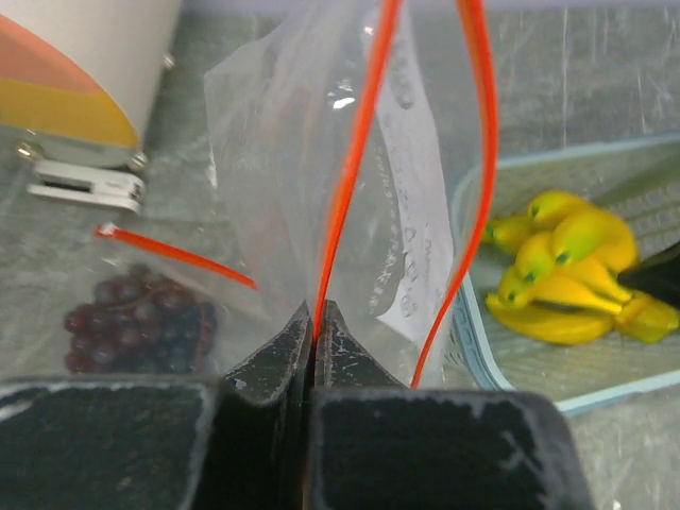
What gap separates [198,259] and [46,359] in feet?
0.58

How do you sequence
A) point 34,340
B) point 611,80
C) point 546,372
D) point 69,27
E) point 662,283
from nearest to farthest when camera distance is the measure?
point 69,27 → point 662,283 → point 34,340 → point 546,372 → point 611,80

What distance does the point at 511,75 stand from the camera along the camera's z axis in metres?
0.55

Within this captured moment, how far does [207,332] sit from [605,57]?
0.63 meters

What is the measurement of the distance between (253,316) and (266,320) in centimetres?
1.4

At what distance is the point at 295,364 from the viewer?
3.49 inches

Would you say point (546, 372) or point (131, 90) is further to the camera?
point (546, 372)

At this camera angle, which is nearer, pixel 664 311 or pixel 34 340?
pixel 664 311

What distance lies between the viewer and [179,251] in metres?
0.45

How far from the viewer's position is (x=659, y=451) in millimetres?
474

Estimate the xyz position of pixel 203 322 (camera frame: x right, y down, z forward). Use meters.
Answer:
(-0.135, 0.064, 0.413)

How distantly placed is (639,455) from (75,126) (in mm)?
666

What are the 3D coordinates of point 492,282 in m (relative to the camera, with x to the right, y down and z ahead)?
(0.178, 0.028, 0.483)

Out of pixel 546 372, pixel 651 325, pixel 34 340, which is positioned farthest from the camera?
pixel 546 372

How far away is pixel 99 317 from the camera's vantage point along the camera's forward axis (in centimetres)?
36.0

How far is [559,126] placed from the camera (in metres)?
0.54

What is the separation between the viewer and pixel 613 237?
37.8 cm

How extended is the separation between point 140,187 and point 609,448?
23.48 inches

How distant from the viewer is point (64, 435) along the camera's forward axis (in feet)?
0.12

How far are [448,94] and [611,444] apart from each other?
45.9cm

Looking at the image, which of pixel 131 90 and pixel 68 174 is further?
pixel 68 174

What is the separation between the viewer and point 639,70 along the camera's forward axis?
57.7 cm

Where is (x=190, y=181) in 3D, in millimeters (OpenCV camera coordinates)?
(-166, -86, 465)
